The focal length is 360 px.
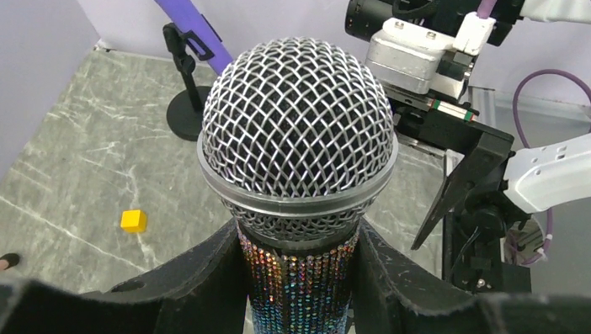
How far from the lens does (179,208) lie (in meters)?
0.58

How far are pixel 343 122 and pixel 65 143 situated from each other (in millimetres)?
694

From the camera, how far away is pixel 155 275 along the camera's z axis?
0.09m

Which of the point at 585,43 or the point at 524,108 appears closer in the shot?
the point at 585,43

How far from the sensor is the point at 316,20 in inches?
24.73

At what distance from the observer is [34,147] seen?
2.101ft

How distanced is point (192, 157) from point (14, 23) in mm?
338

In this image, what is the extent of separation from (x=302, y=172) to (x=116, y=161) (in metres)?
0.62

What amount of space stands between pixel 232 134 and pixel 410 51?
0.16 m

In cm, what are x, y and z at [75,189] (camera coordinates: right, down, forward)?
(-35.0, 3.7, 59.8)

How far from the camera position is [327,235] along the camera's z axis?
95 millimetres

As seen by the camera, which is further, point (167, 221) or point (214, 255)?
point (167, 221)

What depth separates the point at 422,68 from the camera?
20.6 centimetres

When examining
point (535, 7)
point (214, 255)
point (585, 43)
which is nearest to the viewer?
point (214, 255)

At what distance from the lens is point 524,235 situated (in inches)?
20.86

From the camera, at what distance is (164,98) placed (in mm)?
689

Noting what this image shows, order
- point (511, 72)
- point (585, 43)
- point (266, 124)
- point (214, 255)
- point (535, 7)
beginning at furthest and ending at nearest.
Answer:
point (511, 72)
point (585, 43)
point (535, 7)
point (214, 255)
point (266, 124)

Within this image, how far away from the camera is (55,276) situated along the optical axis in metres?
0.53

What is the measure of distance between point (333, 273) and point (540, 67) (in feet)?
2.25

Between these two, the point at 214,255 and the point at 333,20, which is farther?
the point at 333,20

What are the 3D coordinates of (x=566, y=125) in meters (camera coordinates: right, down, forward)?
(0.499, -0.077, 0.636)

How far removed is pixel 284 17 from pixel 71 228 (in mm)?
482

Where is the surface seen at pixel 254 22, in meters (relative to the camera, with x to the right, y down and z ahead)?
(-0.072, -0.259, 0.664)
